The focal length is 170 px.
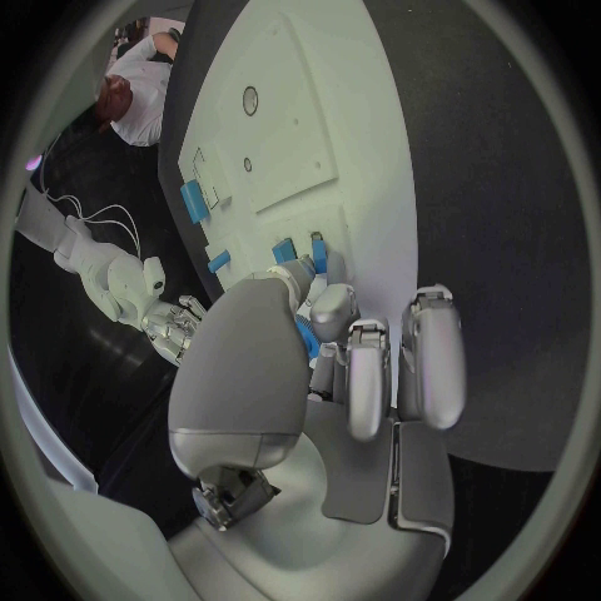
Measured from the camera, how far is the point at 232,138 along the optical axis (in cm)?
14.6

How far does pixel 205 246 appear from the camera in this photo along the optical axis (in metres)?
0.368

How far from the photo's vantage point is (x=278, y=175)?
5.38 inches

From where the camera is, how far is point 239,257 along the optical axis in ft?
0.884

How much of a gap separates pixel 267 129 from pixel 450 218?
15.1 centimetres

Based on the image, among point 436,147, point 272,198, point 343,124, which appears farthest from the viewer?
point 272,198

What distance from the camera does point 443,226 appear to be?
0.084m

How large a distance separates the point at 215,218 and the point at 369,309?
0.273m

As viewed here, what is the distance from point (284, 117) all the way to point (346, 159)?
0.187ft

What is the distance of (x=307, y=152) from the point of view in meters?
0.110

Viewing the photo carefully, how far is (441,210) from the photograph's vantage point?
81mm

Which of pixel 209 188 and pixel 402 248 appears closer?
pixel 402 248

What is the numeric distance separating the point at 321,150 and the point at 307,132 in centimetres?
1.6

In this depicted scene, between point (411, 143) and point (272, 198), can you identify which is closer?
point (411, 143)

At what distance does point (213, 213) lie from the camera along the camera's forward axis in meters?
0.264

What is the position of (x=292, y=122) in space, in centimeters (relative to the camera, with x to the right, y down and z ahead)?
(-0.8, -10.9, 10.3)

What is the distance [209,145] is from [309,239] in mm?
170

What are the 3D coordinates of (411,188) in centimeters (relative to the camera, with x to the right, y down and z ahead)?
(6.8, -5.7, 8.6)

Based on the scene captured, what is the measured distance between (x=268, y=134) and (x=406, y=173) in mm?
113

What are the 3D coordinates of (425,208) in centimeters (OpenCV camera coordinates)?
(7.8, -4.8, 8.7)

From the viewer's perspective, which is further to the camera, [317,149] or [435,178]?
[317,149]

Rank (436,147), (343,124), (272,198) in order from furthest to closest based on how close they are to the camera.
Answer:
(272,198) → (343,124) → (436,147)

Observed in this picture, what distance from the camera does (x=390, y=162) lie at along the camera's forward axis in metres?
0.086
